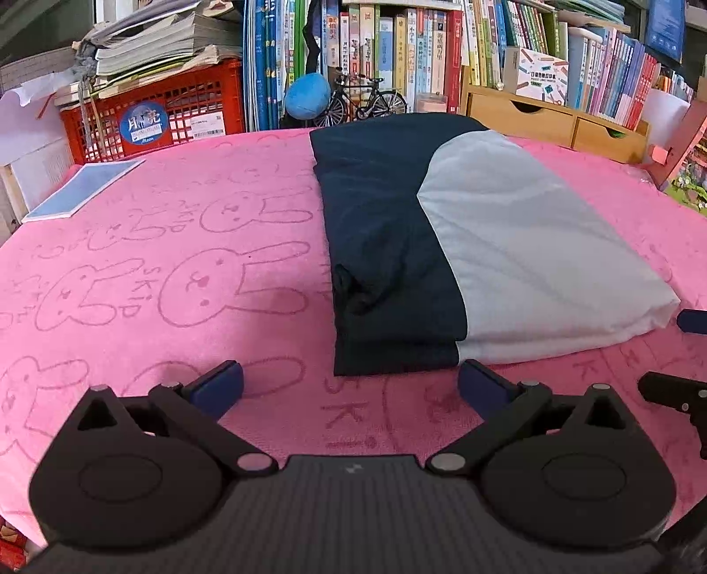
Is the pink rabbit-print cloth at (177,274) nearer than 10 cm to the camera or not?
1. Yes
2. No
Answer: 2. No
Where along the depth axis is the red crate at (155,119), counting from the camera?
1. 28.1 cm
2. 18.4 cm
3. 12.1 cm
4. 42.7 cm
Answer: 4. 42.7 cm
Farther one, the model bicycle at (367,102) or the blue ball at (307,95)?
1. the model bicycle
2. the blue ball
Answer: 1. the model bicycle
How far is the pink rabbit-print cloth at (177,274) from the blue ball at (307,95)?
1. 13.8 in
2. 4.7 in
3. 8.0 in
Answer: 1. 13.8 in
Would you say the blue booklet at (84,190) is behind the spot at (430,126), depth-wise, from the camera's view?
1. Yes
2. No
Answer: 1. Yes
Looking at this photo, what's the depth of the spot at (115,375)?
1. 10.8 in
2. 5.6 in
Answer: 2. 5.6 in
